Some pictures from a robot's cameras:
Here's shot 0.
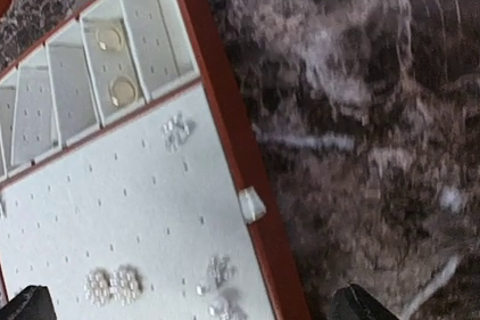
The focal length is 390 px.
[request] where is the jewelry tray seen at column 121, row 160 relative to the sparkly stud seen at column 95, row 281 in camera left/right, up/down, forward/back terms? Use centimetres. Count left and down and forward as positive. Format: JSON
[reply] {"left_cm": -1.2, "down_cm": -5.0, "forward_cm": 0.1}
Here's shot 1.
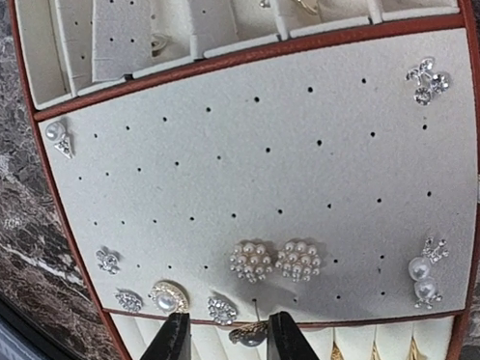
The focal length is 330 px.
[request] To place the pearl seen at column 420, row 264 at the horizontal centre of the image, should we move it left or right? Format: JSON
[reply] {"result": "left"}
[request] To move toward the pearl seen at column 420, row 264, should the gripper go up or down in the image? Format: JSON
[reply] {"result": "up"}
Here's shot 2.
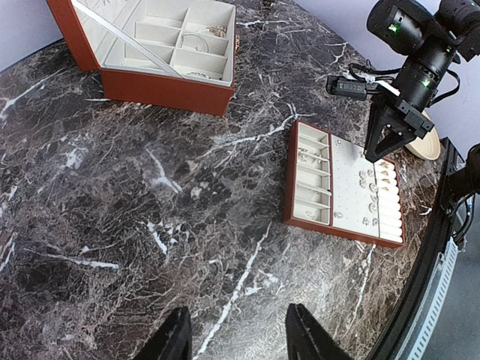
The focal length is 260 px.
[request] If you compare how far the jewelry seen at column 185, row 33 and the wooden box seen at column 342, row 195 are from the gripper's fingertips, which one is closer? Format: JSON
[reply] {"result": "wooden box"}
